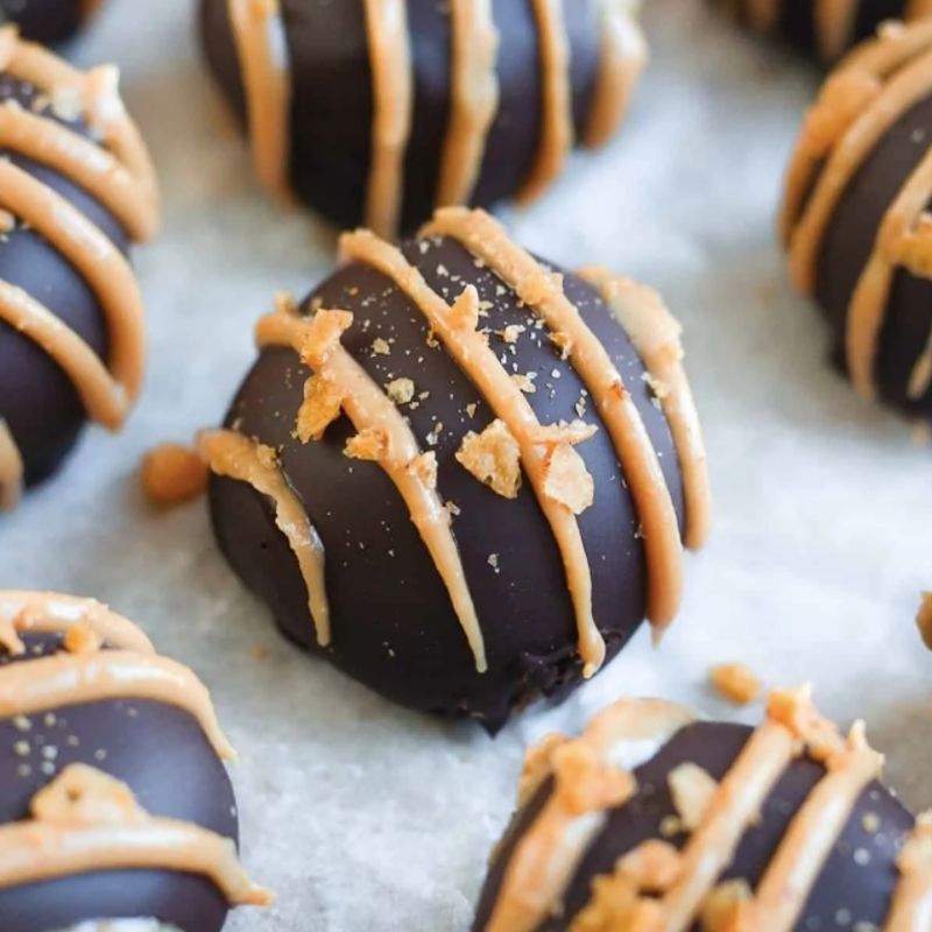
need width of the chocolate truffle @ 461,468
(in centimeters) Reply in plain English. Width-wise, the chocolate truffle @ 461,468 comes in at 3.6 cm.
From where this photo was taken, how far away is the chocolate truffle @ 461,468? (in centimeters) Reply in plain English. In this image, the depth of the chocolate truffle @ 461,468 is roughly 15.6 cm.
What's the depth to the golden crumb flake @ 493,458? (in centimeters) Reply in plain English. Judging by eye, the golden crumb flake @ 493,458 is 15.5 cm from the camera.
